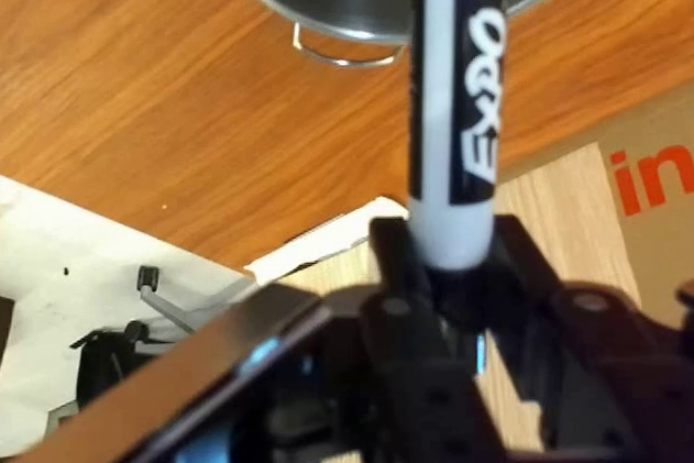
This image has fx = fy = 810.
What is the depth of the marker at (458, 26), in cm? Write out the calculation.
Actual size ≈ 1.6 cm
Edge pixels: (412, 26), (506, 27)
Size in pixels = √((506 - 412)² + (27 - 26)²) = 94 px
Distance from the camera = focal length · actual size / size in pixels = 810 · 1.6 / 94 = 13.8 cm
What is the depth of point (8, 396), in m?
2.926
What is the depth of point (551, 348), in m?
0.125
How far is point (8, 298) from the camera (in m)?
2.256
